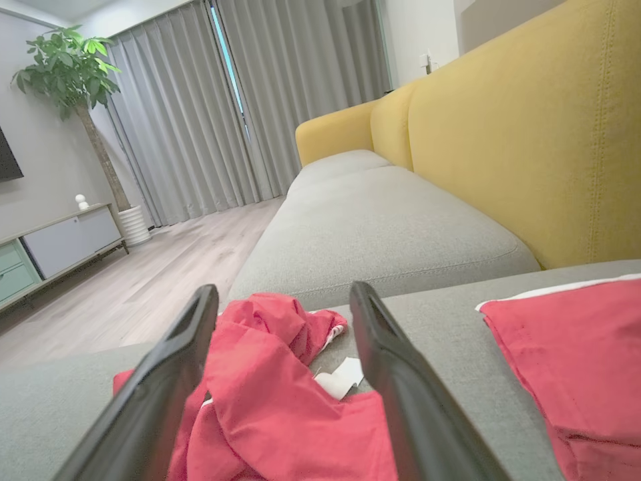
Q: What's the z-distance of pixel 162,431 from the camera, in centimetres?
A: 6.4 cm, roughly.
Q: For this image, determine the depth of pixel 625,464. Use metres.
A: 0.180 m.
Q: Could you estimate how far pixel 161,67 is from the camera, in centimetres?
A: About 331.8 cm.
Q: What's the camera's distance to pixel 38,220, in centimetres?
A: Roughly 229.2 cm from the viewpoint.
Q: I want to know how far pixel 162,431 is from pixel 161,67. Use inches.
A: Estimated: 159.8 in.
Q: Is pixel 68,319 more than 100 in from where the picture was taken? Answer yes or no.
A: No.
